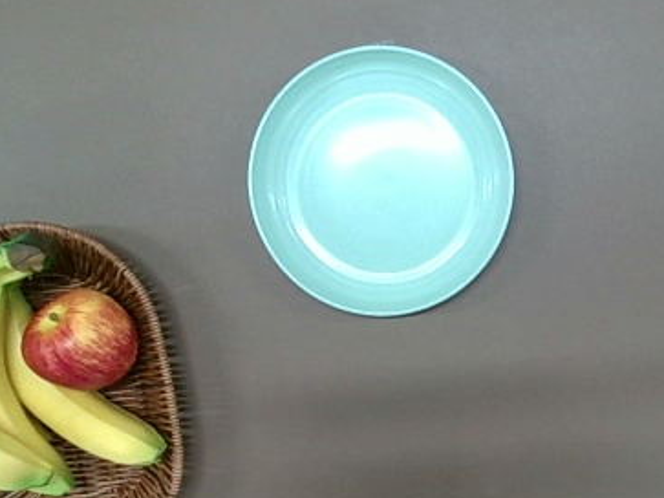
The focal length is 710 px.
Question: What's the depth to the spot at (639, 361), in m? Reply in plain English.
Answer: Measured from the camera, the spot at (639, 361) is 0.524 metres away.

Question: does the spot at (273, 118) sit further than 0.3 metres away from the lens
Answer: yes

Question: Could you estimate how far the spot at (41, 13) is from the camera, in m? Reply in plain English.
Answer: The photo places the spot at (41, 13) at a depth of 0.598 metres.

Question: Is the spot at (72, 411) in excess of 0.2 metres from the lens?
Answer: yes

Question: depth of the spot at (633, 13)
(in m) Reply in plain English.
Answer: From the lens, the spot at (633, 13) is about 0.514 metres away.

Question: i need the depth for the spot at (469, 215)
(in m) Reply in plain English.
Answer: The spot at (469, 215) has a depth from the camera of 0.536 metres.

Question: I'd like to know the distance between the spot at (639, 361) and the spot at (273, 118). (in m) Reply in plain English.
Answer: Taking depth into account, the spot at (639, 361) and the spot at (273, 118) are 0.336 metres apart.

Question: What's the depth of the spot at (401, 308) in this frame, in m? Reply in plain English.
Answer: Along the camera's viewing axis, the spot at (401, 308) is 0.541 metres out.

